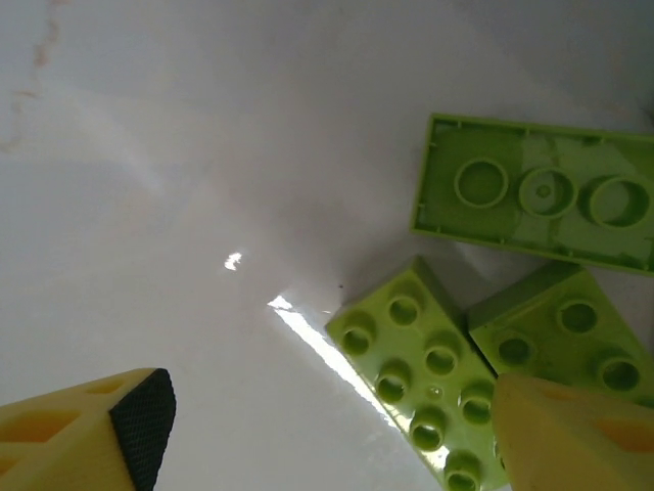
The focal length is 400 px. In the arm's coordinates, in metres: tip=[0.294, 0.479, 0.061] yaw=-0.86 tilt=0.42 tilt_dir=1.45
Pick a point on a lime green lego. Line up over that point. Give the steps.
Lime green lego: pixel (401, 337)
Spot straight below the gripper: (352, 352)
Offset right in the picture ≈ 0.014 m
Offset up in the picture ≈ 0.005 m
Picture right, in the arm's axes = (cos(yaw), sin(yaw)) = (cos(-0.86), sin(-0.86)) = (0.652, -0.758)
Picture up, in the arm's axes = (-sin(yaw), cos(yaw)) = (0.758, 0.652)
Move = offset right * picture right + offset up * picture up = 0.014 * (0.652, -0.758) + 0.005 * (0.758, 0.652) = (0.013, -0.007) m
Target = tip + move = (0.294, 0.479) + (0.013, -0.007) = (0.307, 0.472) m
Distance to move = sqrt(0.013^2 + (-0.007)^2) = 0.015 m
Already lined up (within 0.02 m)? 0.015 < 0.02, so yes
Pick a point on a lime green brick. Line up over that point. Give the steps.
Lime green brick: pixel (553, 326)
Spot straight below the gripper: (352, 352)
Offset right in the picture ≈ 0.051 m
Offset up in the picture ≈ 0.013 m
Picture right, in the arm's axes = (cos(yaw), sin(yaw)) = (cos(-0.86), sin(-0.86)) = (0.652, -0.758)
Picture up, in the arm's axes = (-sin(yaw), cos(yaw)) = (0.758, 0.652)
Move = offset right * picture right + offset up * picture up = 0.051 * (0.652, -0.758) + 0.013 * (0.758, 0.652) = (0.043, -0.030) m
Target = tip + move = (0.294, 0.479) + (0.043, -0.030) = (0.337, 0.449) m
Distance to move = sqrt(0.043^2 + (-0.030)^2) = 0.052 m
Already lined up (within 0.02 m)? 0.052 >= 0.02, so no
